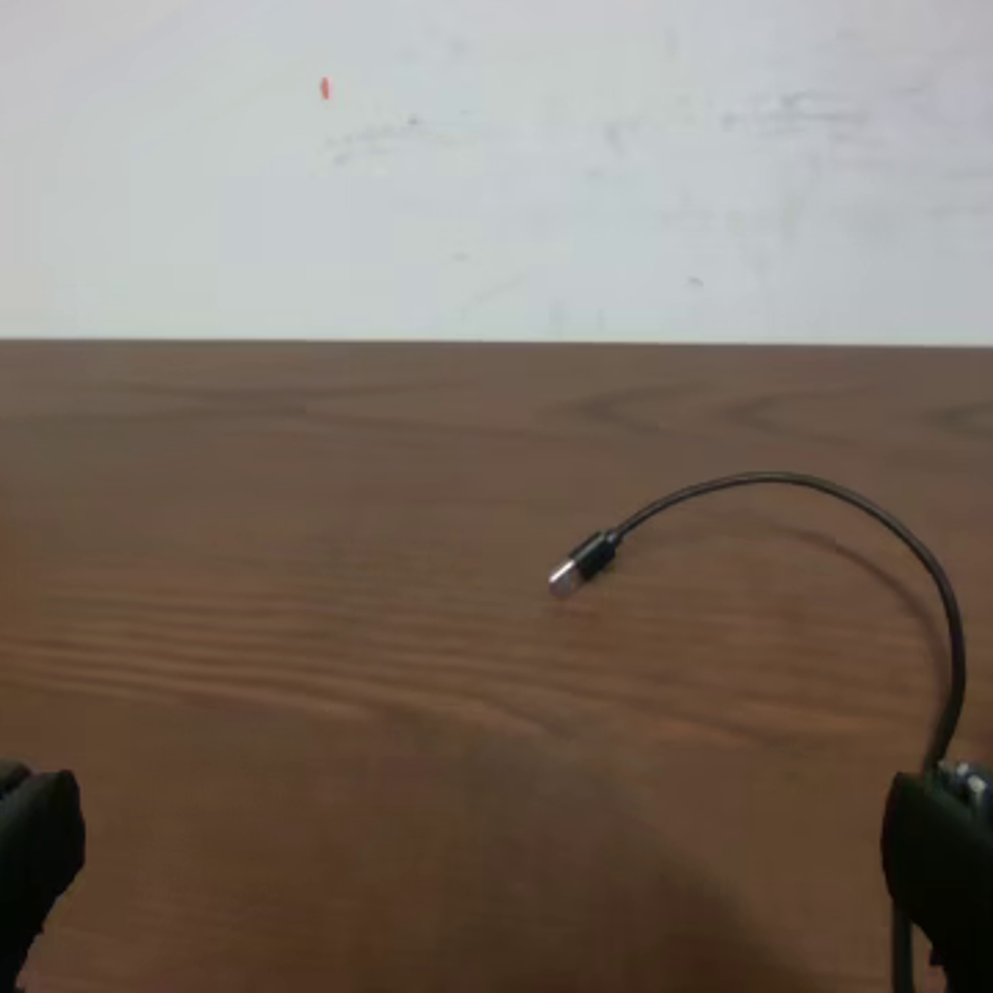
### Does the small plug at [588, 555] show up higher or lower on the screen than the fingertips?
In the image, the small plug at [588, 555] appears higher than the fingertips.

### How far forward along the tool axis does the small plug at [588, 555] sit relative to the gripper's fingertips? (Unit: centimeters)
26.6cm.

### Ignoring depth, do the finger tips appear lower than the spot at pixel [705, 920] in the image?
No.

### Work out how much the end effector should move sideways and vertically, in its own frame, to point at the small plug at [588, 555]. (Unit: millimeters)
The gripper should go 43mm right and 121mm down.

